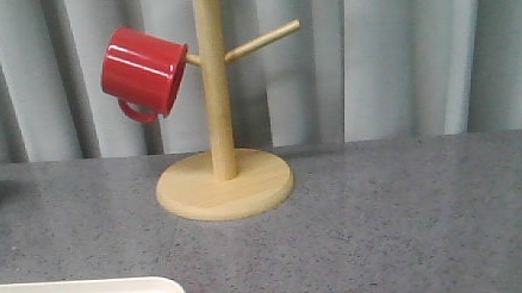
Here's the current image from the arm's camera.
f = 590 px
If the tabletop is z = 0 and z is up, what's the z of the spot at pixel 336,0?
The spot at pixel 336,0 is 159 mm above the tabletop.
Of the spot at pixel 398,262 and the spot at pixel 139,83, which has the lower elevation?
Of the spot at pixel 398,262 and the spot at pixel 139,83, the spot at pixel 398,262 is lower.
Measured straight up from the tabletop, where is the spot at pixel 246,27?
The spot at pixel 246,27 is 138 mm above the tabletop.
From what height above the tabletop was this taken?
The lens's height over the tabletop is 296 mm.
